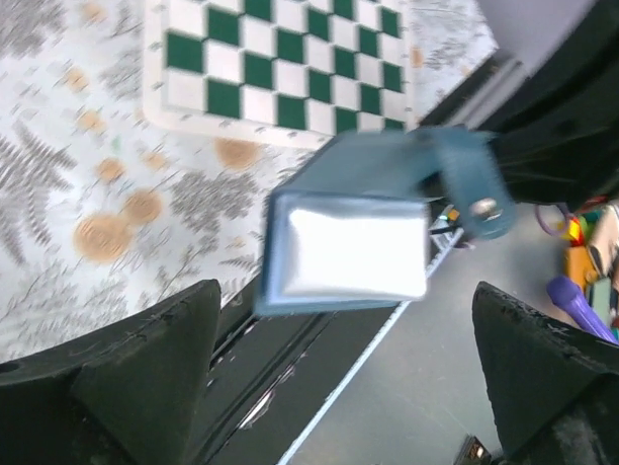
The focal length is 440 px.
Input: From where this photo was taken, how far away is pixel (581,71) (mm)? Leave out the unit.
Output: 179
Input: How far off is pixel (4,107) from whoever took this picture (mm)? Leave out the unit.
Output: 347
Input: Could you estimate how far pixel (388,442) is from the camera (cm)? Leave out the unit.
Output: 50.2
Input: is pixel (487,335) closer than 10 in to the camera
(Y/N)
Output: Y
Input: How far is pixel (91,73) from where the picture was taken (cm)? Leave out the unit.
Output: 37.8
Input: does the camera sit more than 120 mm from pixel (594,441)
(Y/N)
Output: N
